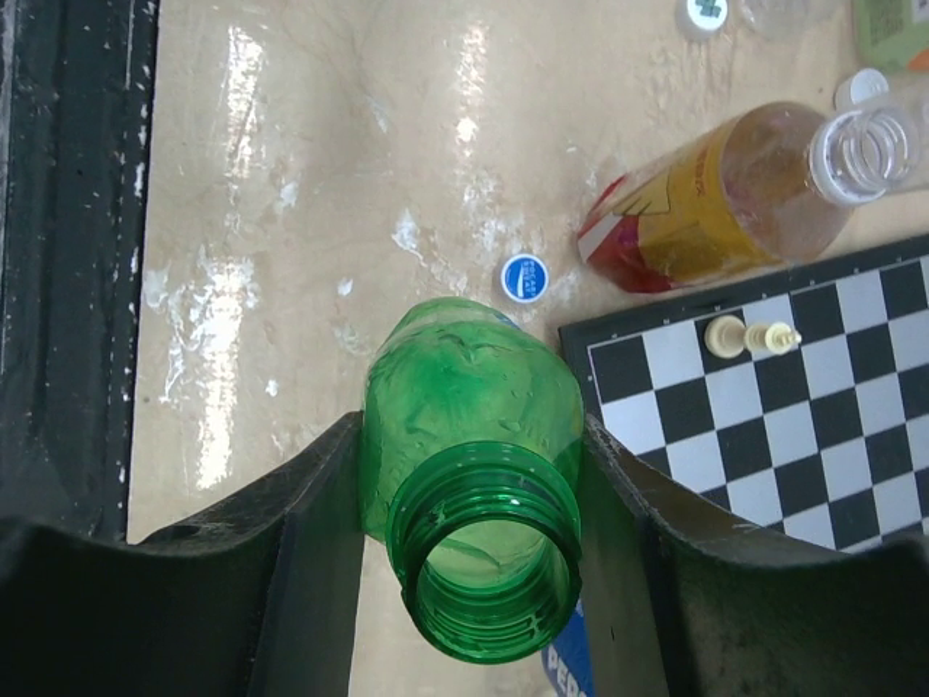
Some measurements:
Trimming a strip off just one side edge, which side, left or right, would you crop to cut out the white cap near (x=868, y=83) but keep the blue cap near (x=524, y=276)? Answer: right
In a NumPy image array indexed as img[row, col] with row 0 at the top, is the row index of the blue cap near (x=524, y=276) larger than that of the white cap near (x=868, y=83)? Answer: yes
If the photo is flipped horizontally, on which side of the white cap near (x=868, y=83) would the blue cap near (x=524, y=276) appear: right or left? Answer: right
